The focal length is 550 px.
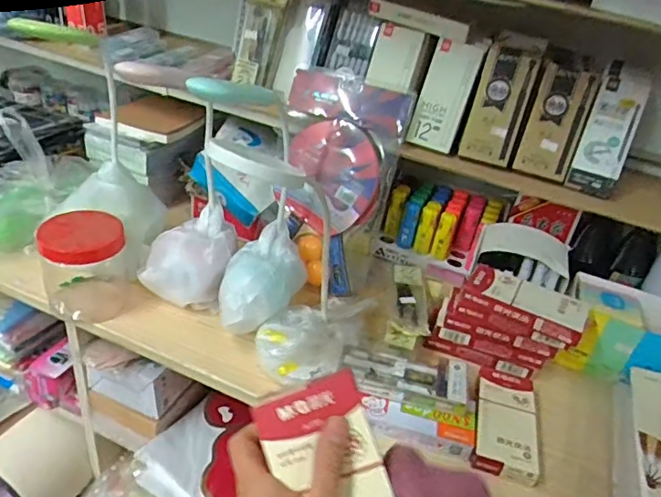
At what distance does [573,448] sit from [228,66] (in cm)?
76.6

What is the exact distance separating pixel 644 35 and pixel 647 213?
0.864ft

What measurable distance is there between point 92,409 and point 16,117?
47.7cm

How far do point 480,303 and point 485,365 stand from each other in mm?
109

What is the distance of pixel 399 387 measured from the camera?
64.7 cm

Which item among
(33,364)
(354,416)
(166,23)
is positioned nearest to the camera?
(354,416)

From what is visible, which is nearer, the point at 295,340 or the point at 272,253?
the point at 295,340

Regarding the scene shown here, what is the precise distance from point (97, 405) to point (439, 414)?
566 mm

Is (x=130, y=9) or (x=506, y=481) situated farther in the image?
(x=130, y=9)

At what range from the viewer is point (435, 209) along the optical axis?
913mm

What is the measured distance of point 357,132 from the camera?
788 millimetres

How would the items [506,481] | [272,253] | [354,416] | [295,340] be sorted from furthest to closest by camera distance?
[272,253], [295,340], [506,481], [354,416]

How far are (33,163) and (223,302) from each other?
409mm

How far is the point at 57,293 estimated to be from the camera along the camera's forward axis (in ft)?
2.526

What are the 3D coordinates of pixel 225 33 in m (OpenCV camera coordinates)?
(-0.192, -0.395, 1.013)

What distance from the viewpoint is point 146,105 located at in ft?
3.401

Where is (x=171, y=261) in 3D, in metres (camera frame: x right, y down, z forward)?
(-0.213, 0.018, 0.739)

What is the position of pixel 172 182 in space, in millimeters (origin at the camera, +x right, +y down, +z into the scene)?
(-289, -121, 1008)

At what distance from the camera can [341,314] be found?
77.0cm

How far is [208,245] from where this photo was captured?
74.2cm

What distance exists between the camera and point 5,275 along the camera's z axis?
81.9 cm

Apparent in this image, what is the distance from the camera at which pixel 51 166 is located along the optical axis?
0.901 m
